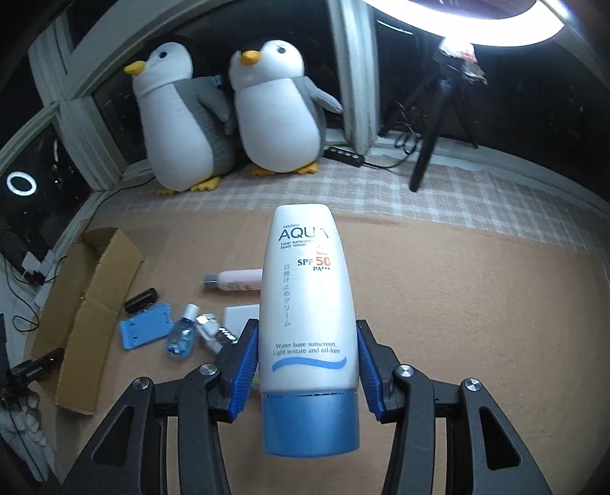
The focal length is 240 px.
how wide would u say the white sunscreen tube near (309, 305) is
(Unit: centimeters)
Roughly 4.4 centimeters.

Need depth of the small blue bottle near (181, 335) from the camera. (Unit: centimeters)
Roughly 20.1 centimeters.

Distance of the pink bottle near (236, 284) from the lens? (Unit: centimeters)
Roughly 22.1 centimeters.

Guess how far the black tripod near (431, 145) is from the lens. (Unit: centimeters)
Roughly 23.8 centimeters.

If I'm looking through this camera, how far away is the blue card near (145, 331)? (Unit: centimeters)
Roughly 21.4 centimeters.

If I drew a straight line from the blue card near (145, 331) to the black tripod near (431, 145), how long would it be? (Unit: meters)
Roughly 0.408 meters.

